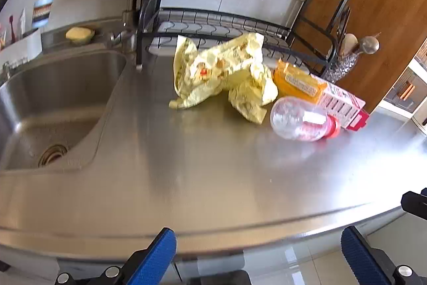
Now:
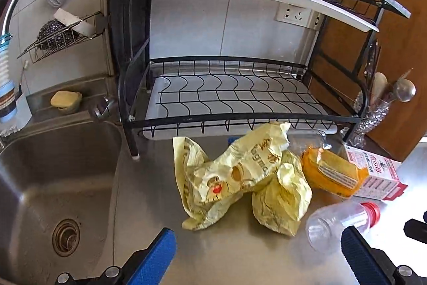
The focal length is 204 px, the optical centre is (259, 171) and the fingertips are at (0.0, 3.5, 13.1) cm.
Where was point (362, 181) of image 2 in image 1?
[322, 92]
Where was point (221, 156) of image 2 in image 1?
[210, 49]
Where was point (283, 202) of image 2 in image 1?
[253, 87]
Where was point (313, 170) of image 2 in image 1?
[280, 80]
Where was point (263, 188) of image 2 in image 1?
[238, 84]
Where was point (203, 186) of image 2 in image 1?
[193, 67]
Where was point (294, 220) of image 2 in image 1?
[260, 103]
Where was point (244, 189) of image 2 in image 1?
[224, 78]
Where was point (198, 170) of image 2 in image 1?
[193, 54]
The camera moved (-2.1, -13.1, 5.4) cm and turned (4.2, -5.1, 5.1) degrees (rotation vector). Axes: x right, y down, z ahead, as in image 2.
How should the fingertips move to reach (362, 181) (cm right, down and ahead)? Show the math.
In image 1: (322, 92)
Lens distortion: too large to triangulate
Depth by eye ≈ 24.9 cm
Right of the camera ≈ 13.9 cm
Down from the camera ≈ 1.3 cm
From the fingertips = (right, down, depth) - fingertips = (13.9, 1.3, 24.9) - (0.0, 3.5, 13.1) = (13.9, -2.2, 11.8) cm
Between the fingers? no
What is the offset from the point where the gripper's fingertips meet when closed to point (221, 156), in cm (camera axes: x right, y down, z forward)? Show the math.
In image 1: (210, 49)
Lens distortion: too large to triangulate
Depth by eye ≈ 20.5 cm
Right of the camera = (x - centre x) * depth / focal length = (221 - 259) * 20.5 / 204 = -3.8 cm
Down from the camera = (y - centre y) * depth / focal length = (156 - 171) * 20.5 / 204 = -1.5 cm
From the fingertips = (right, down, depth) - fingertips = (-3.8, -1.5, 20.5) - (0.0, 3.5, 13.1) = (-3.8, -5.0, 7.4) cm
Between the fingers? no
